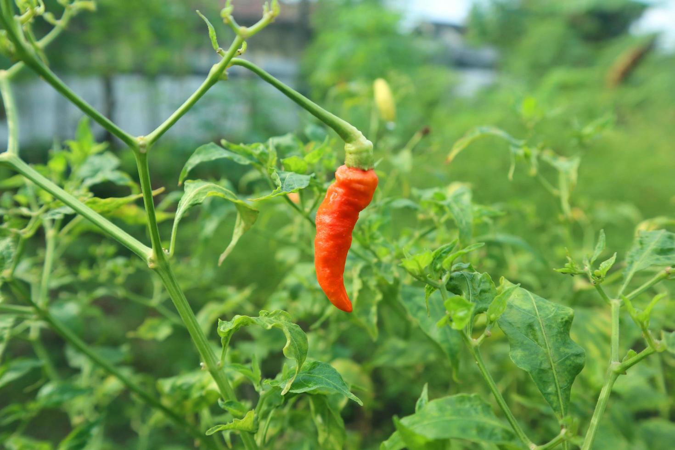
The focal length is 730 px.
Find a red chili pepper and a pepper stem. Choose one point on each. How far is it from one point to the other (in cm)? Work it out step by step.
Red chili pepper: at (340, 228), depth ≈ 21.9 cm
Pepper stem: at (337, 124), depth ≈ 20.9 cm
Difference in the image plane ≈ 3.0 cm
Depth difference = 21.9 - 20.9 = 1.0 cm
Distance = √(difference in the image plane² + depth difference²) = √(3.0² + 1.0²) = 3.2 cm
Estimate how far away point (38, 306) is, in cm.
27.6
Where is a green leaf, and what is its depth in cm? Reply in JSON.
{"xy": [542, 345], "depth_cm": 20.0}
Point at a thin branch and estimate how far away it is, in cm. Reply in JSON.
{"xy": [196, 93], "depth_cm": 18.8}
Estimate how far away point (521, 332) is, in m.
0.201
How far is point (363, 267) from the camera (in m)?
0.275
